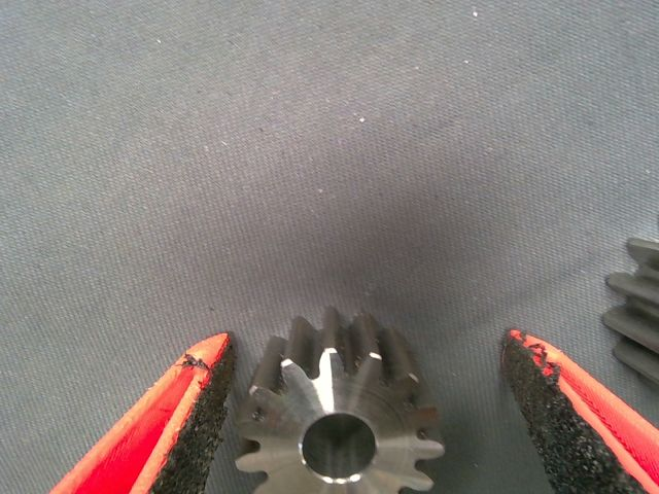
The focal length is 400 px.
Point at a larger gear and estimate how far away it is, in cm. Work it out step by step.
Pixel: (337, 417)
Edges: (245, 401), (427, 401)
Size in pixels = 427 - 245 = 182 px
Real size: about 3.6 cm
Distance = focal length * real size / size in pixels = 400 * 3.6 / 182 = 7.9 cm
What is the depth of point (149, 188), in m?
0.093
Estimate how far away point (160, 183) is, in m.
0.093
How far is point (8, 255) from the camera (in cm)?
9.4
